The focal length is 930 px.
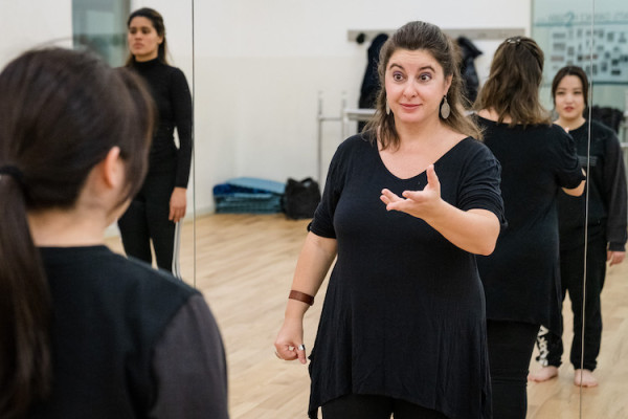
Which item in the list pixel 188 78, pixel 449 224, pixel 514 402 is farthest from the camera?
pixel 188 78

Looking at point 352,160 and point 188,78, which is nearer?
point 352,160

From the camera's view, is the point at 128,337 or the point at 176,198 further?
the point at 176,198

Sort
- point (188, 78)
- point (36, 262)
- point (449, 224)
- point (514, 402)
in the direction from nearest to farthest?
point (36, 262), point (449, 224), point (514, 402), point (188, 78)

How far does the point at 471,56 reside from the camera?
9.18 feet

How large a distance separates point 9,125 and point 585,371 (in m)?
2.60

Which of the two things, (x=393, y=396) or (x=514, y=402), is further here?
(x=514, y=402)

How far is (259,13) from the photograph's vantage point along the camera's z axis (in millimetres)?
3141

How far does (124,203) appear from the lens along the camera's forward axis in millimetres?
1100

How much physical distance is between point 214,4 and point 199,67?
0.23m

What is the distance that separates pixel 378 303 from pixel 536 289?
0.94 metres

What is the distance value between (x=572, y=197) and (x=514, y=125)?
41cm

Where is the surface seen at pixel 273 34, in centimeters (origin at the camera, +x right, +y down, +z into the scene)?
(-14, -59, 312)

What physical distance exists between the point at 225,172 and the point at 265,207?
0.20m

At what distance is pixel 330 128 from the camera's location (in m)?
3.01

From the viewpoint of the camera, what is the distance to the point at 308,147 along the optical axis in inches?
122

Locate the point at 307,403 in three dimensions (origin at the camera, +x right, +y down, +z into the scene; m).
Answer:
(-0.02, 0.65, 3.10)

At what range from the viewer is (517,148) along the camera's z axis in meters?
2.67

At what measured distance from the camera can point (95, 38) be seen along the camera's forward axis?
3.15 metres

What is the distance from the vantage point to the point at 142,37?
3.18 m

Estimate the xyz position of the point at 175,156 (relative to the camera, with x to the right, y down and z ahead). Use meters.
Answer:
(-0.48, -0.18, 3.20)

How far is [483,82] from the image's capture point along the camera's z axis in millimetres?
2805

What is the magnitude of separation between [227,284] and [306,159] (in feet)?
2.02
